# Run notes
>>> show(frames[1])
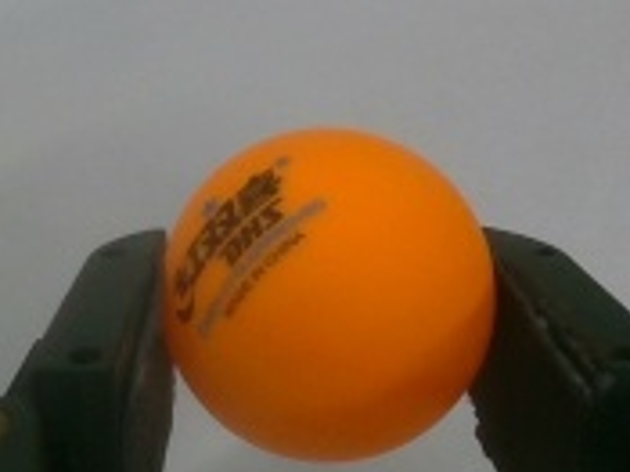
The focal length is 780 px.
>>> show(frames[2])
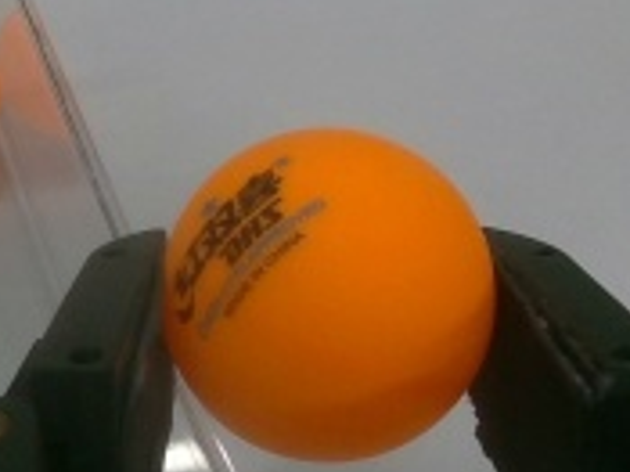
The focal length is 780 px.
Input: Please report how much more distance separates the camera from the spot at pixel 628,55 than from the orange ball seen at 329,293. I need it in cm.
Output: 25.1 cm
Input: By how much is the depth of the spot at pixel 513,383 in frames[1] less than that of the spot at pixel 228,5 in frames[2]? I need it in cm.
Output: 19.2 cm
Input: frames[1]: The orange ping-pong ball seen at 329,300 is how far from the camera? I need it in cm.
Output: 7.7 cm
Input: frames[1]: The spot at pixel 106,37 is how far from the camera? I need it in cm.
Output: 23.0 cm
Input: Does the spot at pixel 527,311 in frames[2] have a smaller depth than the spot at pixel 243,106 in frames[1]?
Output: yep
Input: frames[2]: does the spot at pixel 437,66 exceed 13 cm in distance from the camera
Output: yep
